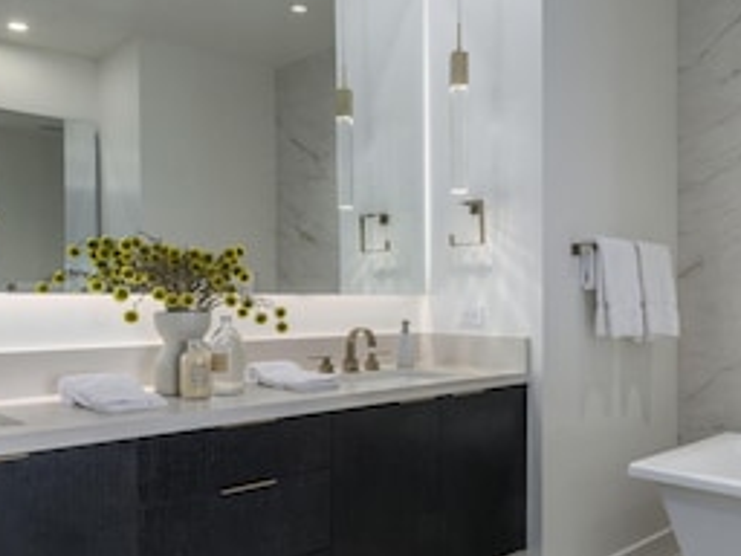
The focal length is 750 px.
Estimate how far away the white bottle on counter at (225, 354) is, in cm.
217.8
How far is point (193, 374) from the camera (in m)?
1.98
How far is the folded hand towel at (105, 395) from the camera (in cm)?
179.1
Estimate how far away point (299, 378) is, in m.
2.17
